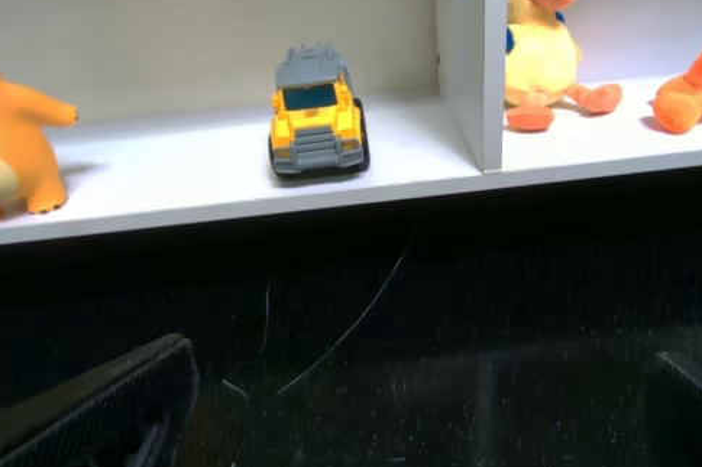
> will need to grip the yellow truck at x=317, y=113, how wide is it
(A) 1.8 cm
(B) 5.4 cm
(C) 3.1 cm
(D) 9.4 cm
B
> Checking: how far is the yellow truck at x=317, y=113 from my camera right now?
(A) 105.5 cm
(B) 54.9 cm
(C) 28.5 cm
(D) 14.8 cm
C
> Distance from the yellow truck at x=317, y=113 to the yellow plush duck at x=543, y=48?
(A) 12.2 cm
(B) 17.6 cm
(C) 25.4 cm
B
